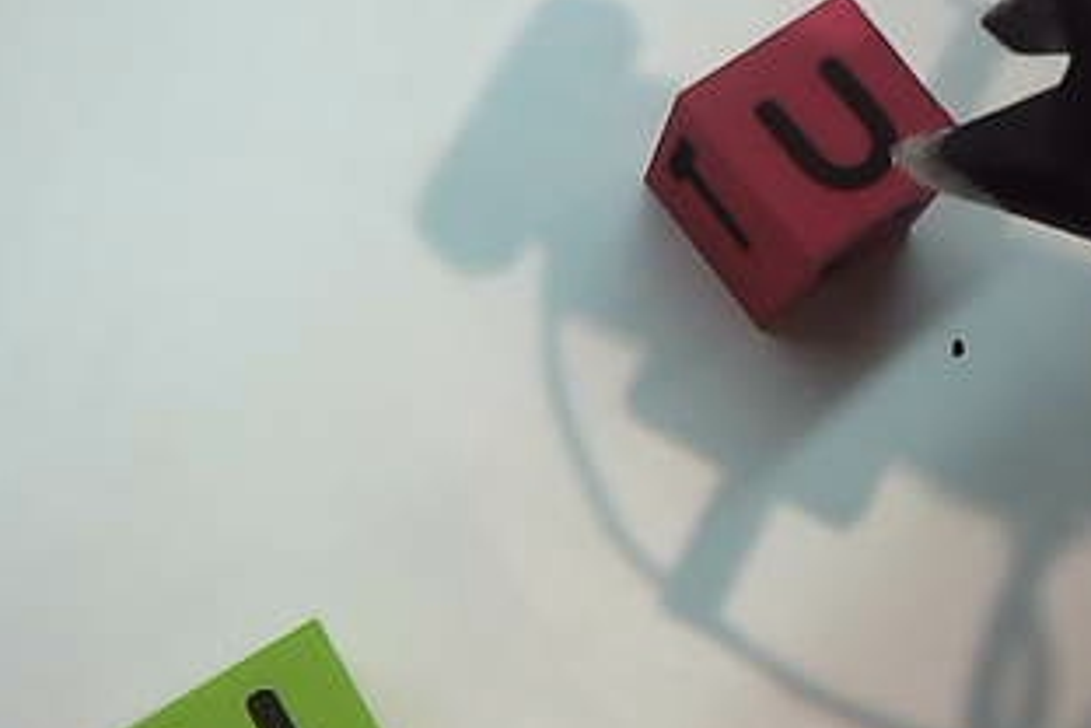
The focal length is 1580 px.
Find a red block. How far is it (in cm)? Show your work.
Location: (774, 176)
Edges: (693, 236), (908, 69)
Span in the image = √((908 − 693)² + (236 − 69)²) = 272 px
Physical span ≈ 6.6 cm
Depth = focal length × physical span / span in the image = 1580 × 6.6 / 272 = 38.3 cm
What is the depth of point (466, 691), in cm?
37.6
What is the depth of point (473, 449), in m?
0.394
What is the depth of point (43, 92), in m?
0.417
